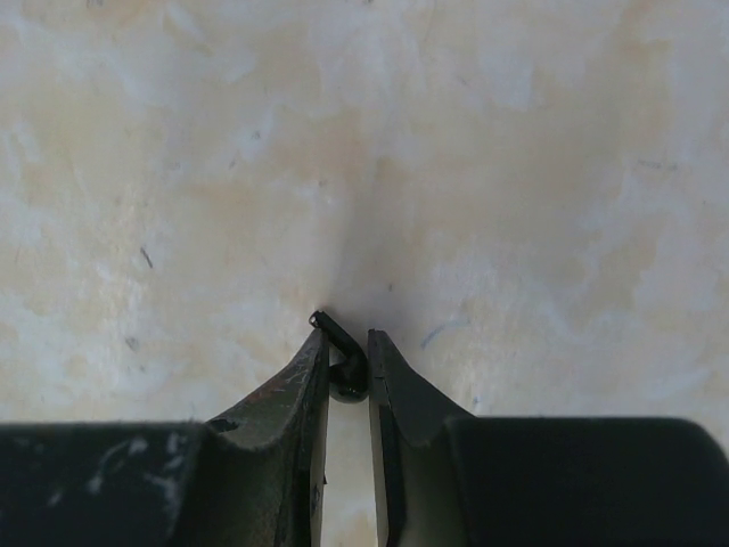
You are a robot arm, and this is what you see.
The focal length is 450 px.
What depth does the camera see pixel (x=238, y=75) at? -> 6 inches
Range to pixel (x=66, y=318)? -> 6 inches
Depth to pixel (x=390, y=70), please. -> 5 inches
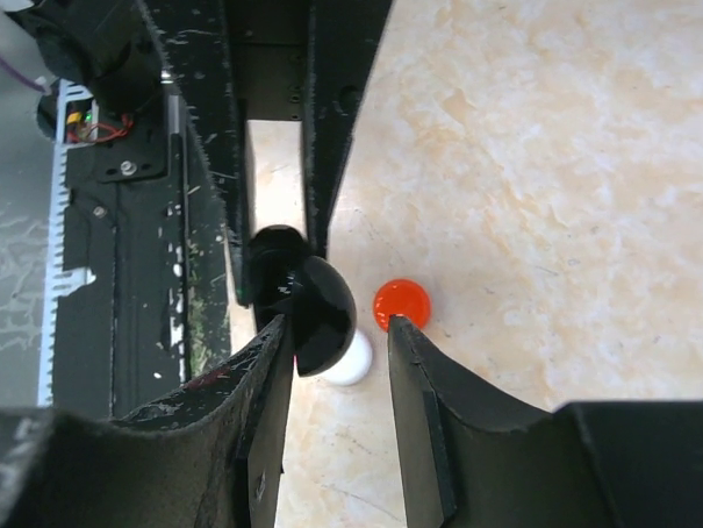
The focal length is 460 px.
What depth does the camera see pixel (x=72, y=28) at? -> 14 inches
Range to pixel (x=565, y=35)? -> 19 inches
Depth to pixel (x=360, y=69), please. -> 5 inches
